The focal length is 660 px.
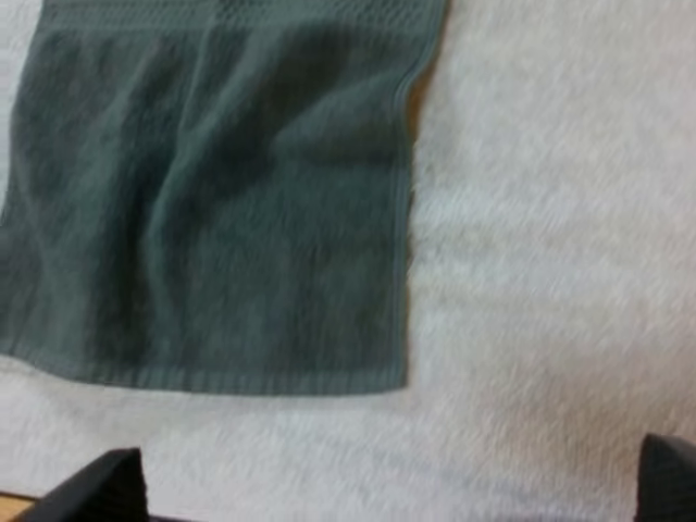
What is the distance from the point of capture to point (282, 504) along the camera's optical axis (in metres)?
0.364

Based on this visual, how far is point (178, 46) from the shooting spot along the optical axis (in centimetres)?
40.9

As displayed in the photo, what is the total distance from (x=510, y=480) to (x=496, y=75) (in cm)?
21.1

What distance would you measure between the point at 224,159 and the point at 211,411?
0.479 feet

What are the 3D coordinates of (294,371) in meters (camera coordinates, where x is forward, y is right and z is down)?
(0.370, -0.034, 0.056)

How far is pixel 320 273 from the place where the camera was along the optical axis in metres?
0.371

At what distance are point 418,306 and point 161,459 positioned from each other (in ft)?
0.573

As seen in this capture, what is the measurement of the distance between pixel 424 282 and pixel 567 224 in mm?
78

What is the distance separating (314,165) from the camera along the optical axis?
377 millimetres

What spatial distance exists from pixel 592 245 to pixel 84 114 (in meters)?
0.318

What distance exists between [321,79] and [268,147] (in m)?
0.049

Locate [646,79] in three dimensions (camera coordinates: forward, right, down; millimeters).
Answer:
(335, 146, -96)

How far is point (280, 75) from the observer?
38.3cm

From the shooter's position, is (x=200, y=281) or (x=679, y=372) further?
(x=200, y=281)

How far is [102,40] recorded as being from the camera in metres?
0.430

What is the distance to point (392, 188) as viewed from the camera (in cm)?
36.3

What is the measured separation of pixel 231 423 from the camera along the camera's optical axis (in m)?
0.378

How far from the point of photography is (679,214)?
32.4cm

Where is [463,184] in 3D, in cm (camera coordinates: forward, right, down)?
(35.5, 5.8, -4.7)

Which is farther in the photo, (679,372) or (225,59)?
(225,59)

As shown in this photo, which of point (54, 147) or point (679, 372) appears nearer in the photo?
point (679, 372)
